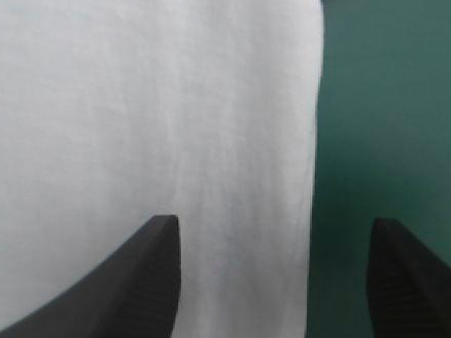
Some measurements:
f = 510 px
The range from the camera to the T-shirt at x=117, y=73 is 0.138 m.
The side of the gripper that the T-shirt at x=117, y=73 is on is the left.
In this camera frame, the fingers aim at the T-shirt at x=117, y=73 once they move up.
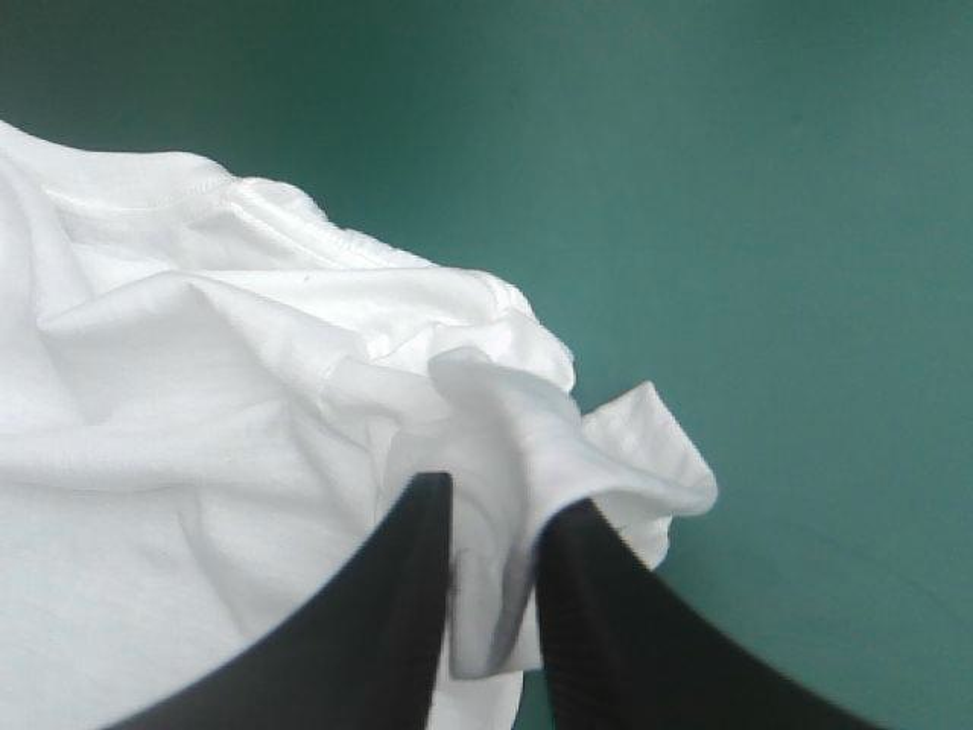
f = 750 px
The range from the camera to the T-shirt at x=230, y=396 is 0.230 m.
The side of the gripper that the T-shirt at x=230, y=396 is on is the left.
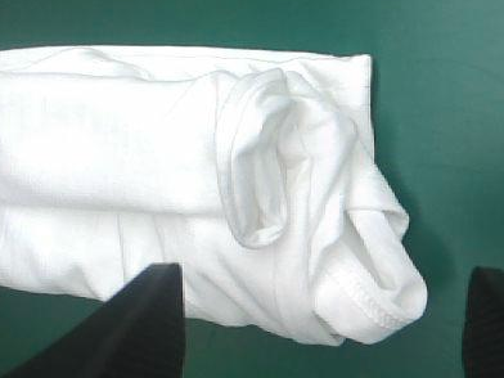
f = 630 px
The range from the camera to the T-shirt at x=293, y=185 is 0.241 m.
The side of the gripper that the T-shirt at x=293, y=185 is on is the left.
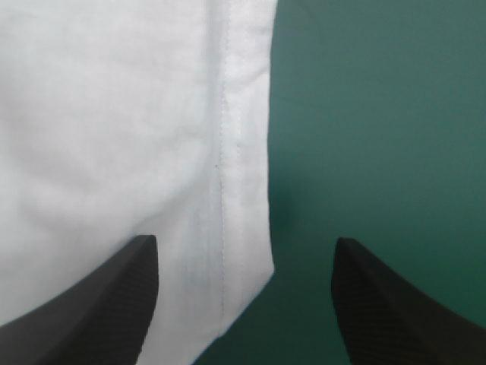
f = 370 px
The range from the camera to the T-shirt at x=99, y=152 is 0.119 m.
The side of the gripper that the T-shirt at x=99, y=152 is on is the left.
